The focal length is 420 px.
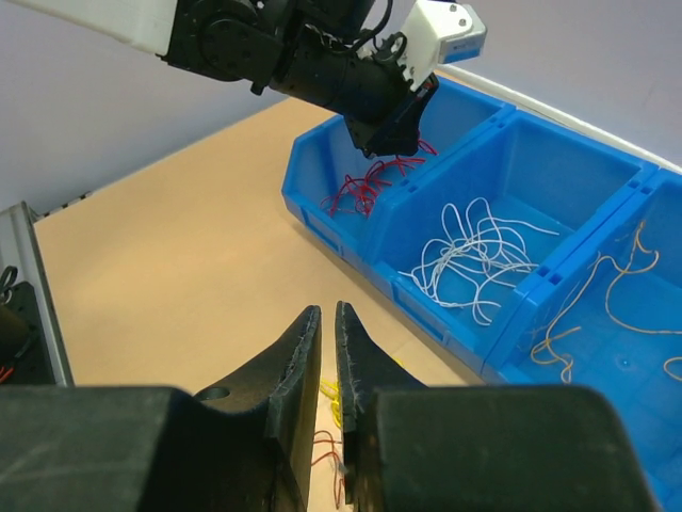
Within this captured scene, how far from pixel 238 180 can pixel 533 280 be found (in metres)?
0.448

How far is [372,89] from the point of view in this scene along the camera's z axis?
365mm

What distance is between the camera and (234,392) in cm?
7.4

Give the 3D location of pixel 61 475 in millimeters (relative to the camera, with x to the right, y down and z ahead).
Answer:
(-20, 16, 30)

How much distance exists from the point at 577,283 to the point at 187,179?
0.544 m

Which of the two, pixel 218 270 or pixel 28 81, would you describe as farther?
pixel 28 81

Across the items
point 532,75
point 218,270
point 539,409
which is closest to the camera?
point 539,409

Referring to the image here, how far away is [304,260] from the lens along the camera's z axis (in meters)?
0.509

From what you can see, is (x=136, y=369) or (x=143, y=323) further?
(x=143, y=323)

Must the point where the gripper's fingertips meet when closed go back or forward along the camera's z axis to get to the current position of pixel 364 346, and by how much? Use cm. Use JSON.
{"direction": "back", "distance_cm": 4.8}

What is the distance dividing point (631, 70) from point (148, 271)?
2.158 feet

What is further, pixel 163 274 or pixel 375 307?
pixel 163 274

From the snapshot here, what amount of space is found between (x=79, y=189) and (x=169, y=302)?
1.147ft

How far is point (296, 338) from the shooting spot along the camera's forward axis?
0.107 meters

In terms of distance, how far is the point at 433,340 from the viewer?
1.381 ft

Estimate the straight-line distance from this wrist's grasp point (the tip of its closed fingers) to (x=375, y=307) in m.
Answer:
0.309

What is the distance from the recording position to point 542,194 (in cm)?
48.1

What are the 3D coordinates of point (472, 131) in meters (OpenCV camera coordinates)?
(0.135, -0.132, 0.437)

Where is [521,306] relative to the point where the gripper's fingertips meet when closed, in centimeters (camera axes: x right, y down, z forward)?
(13.9, 1.7, 16.6)

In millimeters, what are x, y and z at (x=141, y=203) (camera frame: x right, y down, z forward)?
(-300, -83, 622)

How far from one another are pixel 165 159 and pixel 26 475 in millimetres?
732

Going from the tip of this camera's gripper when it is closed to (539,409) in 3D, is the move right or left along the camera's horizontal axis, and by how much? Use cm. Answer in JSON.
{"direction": "right", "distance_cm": 2.1}

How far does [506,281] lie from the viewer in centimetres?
44.6

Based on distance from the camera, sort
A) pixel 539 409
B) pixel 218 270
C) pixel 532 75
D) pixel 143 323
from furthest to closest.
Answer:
pixel 532 75, pixel 218 270, pixel 143 323, pixel 539 409

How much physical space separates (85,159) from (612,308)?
75.7 centimetres

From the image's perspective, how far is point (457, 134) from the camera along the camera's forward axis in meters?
0.535

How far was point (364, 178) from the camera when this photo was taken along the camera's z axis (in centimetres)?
56.6
